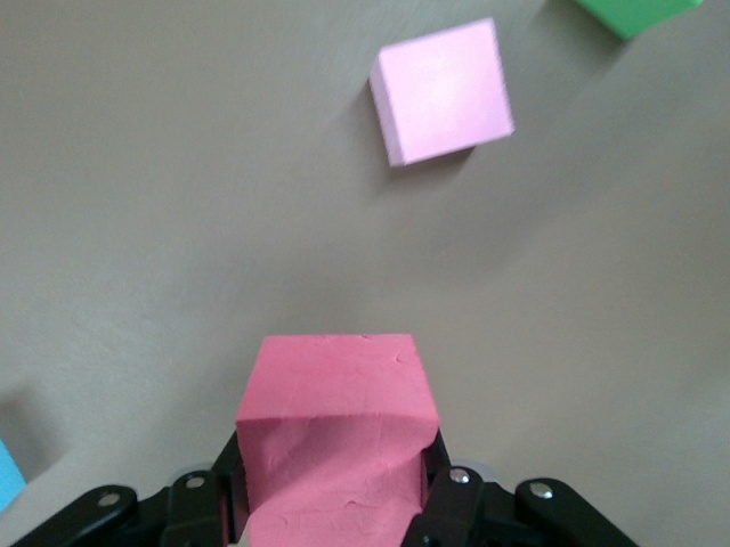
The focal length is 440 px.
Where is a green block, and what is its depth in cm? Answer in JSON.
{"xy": [627, 17], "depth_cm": 27.1}
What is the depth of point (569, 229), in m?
0.321
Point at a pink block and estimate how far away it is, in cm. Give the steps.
Pixel: (437, 84)
Endpoints: (426, 37), (457, 149)
Size in the image = sqrt((457 - 426)**2 + (149 - 37)**2) = 116 px
Actual size ~ 6.0 cm
Depth = focal length * actual size / size in the image = 440 * 6.0 / 116 = 22.8 cm
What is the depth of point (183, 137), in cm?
28.7
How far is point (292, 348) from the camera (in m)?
0.167
